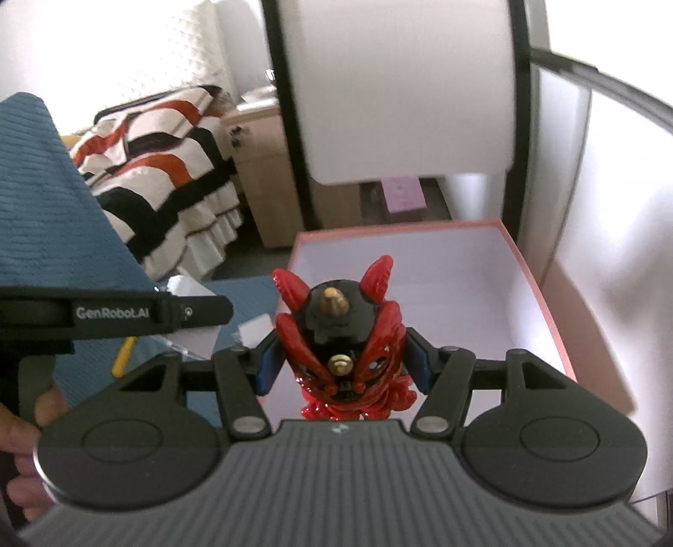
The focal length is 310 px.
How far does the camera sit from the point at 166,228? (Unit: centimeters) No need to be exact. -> 72 centimeters
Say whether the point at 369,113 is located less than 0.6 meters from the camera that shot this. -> Yes
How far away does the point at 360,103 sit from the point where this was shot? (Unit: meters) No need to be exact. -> 0.37 meters
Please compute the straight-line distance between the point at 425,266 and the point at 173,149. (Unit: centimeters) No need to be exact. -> 82 centimeters
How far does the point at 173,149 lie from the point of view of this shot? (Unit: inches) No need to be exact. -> 32 inches
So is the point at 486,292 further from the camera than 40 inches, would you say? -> No
